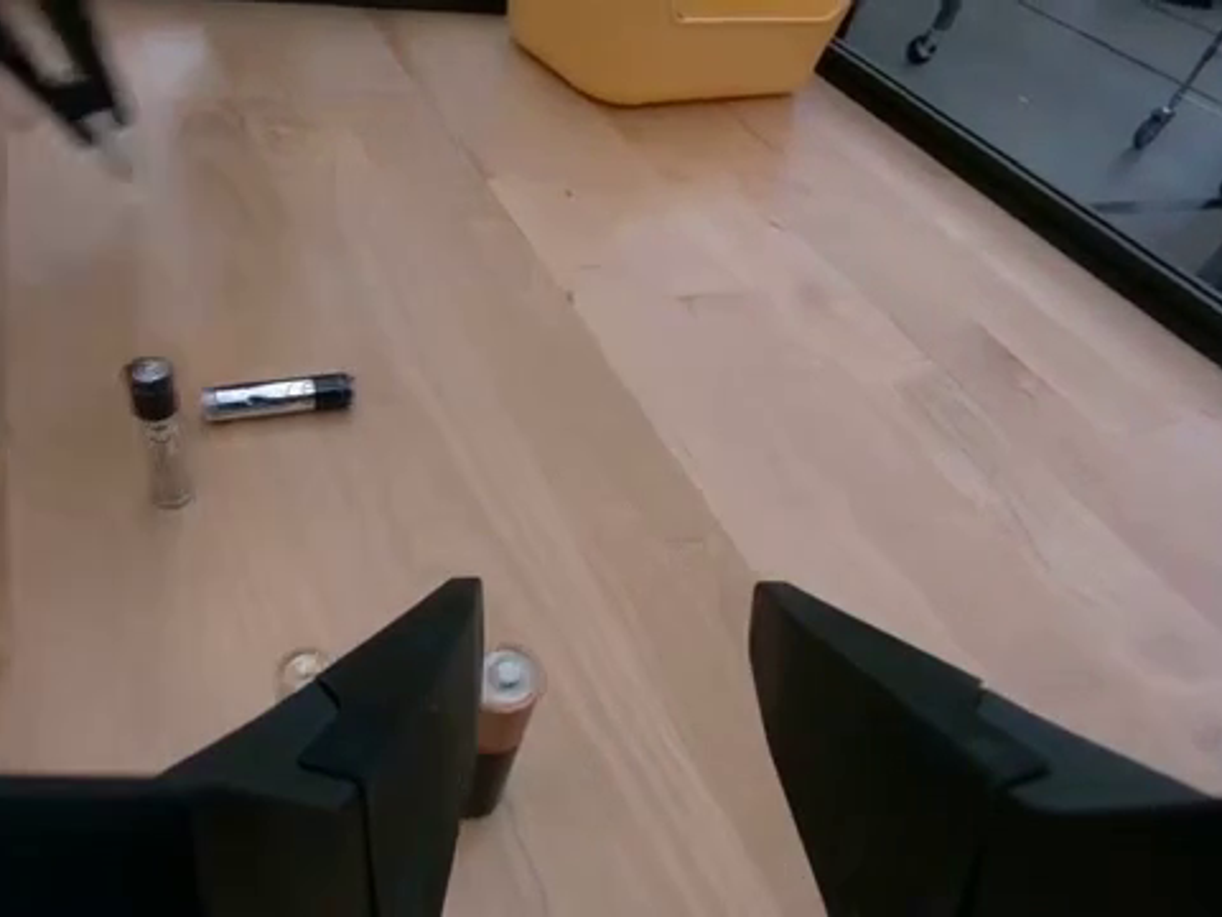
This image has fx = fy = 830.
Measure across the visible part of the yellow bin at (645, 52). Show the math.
Real size ~ 17.9 cm
Opposite edges: (530, 52), (821, 52)
Size in pixels = 821 - 530 = 291 px
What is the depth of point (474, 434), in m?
0.26
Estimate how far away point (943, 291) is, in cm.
38.3
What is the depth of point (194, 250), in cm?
29.6
